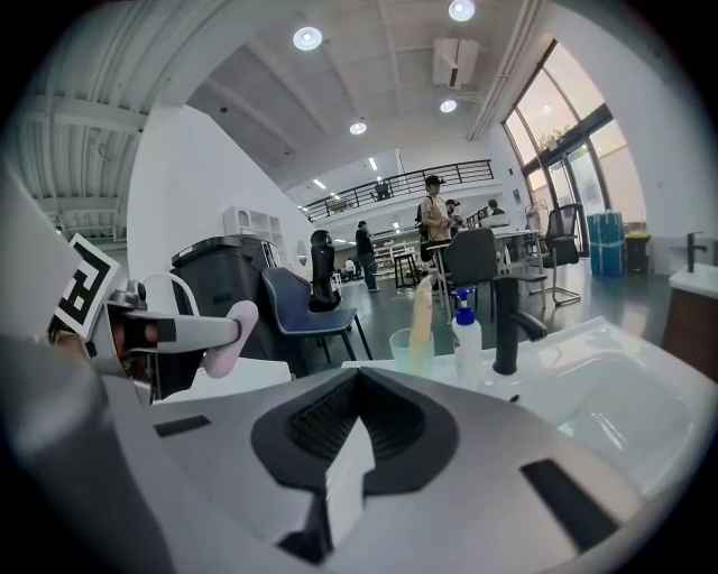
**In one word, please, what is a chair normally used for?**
Sitting

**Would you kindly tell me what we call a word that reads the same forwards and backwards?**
A palindrome

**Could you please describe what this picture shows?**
A wide-angle view from a gripper shows a white sink with a black tap and a pump bottle, with chairs, tables and several people in a large, bright room behind it.

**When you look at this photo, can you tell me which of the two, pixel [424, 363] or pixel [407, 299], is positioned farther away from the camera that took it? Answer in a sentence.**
Checking pixel [424, 363] against pixel [407, 299], the farther from the camera turns out to be pixel [407, 299].

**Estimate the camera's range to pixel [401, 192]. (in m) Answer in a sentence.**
From where the picture was taken, pixel [401, 192] is about 5.07 metres away.

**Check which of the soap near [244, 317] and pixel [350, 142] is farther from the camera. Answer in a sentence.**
When the soap near [244, 317] and pixel [350, 142] are compared by camera distance, the farther is pixel [350, 142].

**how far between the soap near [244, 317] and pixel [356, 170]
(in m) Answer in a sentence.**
As the crow flies, the soap near [244, 317] to pixel [356, 170] is 6.44 metres.

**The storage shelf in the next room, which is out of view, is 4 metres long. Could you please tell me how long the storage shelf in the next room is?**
The storage shelf is 4 metres long.

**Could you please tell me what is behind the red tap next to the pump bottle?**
The tap is actually black.

